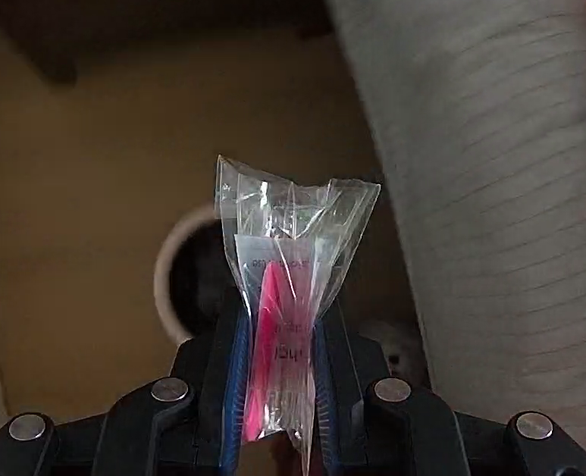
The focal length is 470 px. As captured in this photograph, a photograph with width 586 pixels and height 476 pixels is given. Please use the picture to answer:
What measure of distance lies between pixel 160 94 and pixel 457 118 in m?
0.538

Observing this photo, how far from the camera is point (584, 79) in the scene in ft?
0.851

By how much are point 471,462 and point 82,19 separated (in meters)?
0.639

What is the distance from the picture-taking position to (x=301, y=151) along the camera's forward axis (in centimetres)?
72.7

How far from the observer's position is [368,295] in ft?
2.383

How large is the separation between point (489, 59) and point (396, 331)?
1.531ft

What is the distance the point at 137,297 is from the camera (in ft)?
2.241

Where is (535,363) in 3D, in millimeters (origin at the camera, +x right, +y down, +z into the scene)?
(167, 91, 286)

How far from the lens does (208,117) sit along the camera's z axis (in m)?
0.712

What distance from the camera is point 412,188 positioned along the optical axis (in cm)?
42.3

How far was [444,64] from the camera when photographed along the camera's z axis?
0.994 feet

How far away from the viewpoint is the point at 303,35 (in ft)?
2.381

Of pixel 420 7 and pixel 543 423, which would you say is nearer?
pixel 543 423

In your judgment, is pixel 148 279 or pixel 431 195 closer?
pixel 431 195

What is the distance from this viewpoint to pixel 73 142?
684 mm

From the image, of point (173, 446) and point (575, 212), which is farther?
point (575, 212)

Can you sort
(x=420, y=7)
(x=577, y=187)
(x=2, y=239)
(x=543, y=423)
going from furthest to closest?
(x=2, y=239) → (x=420, y=7) → (x=577, y=187) → (x=543, y=423)

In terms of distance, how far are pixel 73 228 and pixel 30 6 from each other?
13.74 inches

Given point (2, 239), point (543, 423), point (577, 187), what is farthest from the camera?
point (2, 239)

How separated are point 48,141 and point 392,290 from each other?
0.609 m

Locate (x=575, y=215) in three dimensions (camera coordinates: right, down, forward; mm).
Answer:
(182, -9, 262)

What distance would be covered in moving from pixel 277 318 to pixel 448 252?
295 mm

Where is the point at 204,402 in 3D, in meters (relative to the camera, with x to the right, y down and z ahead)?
(-0.015, 0.029, 0.077)
